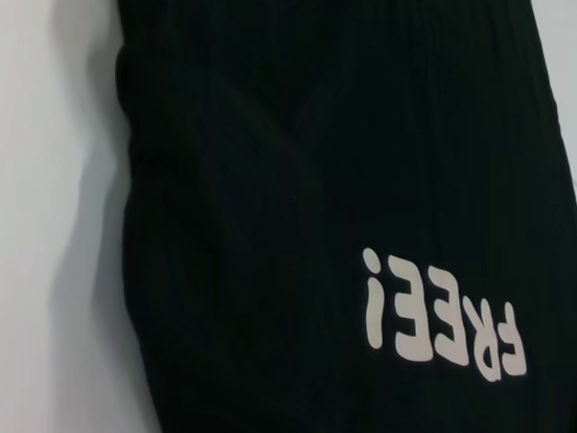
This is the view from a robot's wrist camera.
The front-to-back separation from the spot at (x=451, y=364) back to the spot at (x=563, y=344) is 0.128 m.
In this image, the depth of the spot at (x=349, y=377) is roughly 0.274 m.
As the crow flies, the spot at (x=284, y=198) to the spot at (x=451, y=364) is 0.156 m.
